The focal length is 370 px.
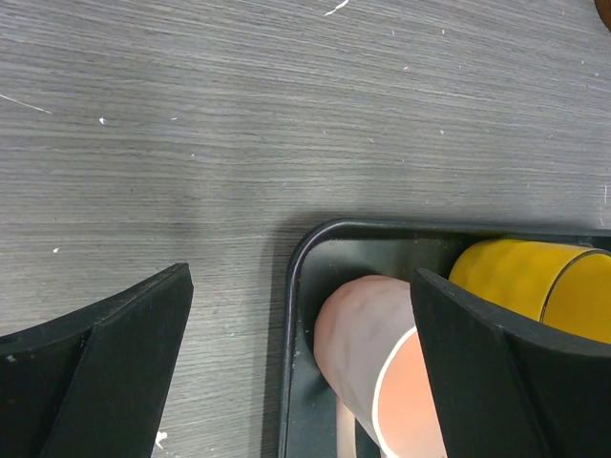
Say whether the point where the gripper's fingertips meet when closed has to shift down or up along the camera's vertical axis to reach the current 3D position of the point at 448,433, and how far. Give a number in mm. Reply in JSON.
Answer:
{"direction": "down", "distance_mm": 43}

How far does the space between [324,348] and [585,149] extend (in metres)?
0.306

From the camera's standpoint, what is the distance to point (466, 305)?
100mm

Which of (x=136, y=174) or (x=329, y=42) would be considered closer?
(x=136, y=174)

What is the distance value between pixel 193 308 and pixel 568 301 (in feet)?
0.838

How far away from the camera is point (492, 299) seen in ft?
0.781

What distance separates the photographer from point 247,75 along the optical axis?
0.725 feet

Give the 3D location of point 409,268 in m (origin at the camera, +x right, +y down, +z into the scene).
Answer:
(0.077, 0.028, 0.279)

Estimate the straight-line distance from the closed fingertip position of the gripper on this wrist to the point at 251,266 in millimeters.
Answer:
92

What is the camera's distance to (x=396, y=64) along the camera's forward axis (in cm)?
25.6

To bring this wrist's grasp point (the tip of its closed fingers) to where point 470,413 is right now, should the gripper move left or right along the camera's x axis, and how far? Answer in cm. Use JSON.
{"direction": "right", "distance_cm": 4.5}

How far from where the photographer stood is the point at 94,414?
0.264 ft

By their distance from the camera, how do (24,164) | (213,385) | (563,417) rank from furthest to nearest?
(213,385)
(24,164)
(563,417)

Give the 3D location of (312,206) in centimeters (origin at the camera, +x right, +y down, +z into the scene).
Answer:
(0.5, -1.6, 24.6)

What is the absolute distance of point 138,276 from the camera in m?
0.212

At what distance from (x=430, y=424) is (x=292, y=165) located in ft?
0.578

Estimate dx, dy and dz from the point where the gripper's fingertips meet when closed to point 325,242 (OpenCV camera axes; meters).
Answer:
(0.015, -0.009, 0.101)

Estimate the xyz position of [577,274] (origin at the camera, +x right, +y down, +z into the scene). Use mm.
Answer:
(182, 29, 248)

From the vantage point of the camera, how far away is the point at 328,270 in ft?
0.834

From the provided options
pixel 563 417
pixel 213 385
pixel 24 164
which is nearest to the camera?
pixel 563 417

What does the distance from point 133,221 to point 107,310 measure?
0.409 feet

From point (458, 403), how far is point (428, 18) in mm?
257

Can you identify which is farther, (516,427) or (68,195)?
(68,195)

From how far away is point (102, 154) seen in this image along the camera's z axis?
0.198 m

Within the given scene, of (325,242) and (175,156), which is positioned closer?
(175,156)

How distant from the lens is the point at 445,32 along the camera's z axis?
0.268 meters

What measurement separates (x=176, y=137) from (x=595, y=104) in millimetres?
365
